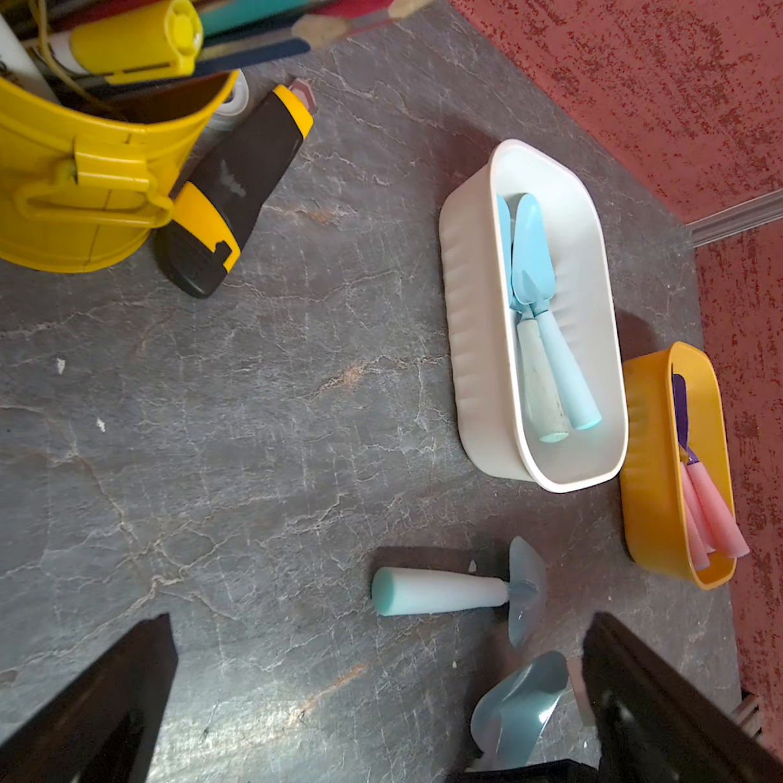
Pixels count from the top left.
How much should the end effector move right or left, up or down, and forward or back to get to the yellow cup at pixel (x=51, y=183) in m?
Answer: left by 0.091 metres, up by 0.080 metres and forward by 0.073 metres
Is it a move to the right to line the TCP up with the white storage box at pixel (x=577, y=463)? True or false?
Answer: true
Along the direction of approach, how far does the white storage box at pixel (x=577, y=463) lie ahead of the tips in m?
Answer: 0.238 metres
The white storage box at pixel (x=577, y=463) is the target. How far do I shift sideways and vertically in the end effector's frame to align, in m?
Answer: right by 0.169 metres and down by 0.130 metres
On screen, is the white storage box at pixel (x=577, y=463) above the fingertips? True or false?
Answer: true
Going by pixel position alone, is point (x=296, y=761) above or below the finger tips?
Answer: below
